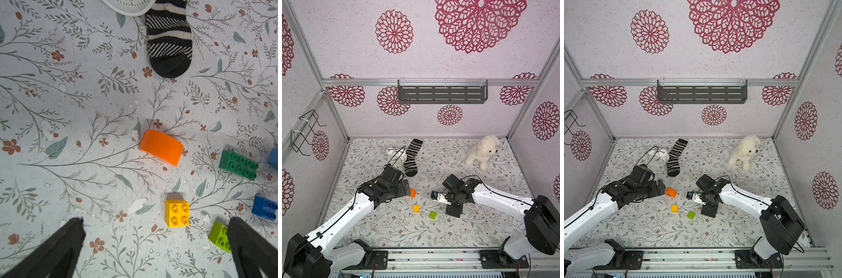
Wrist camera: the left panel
How far off is the dark green brick at (x=238, y=164) from the hand's fingertips, in centimeters? Round it. Reply in plain English. The dark green brick at (x=238, y=164) lies roughly 22 cm from the fingertips.
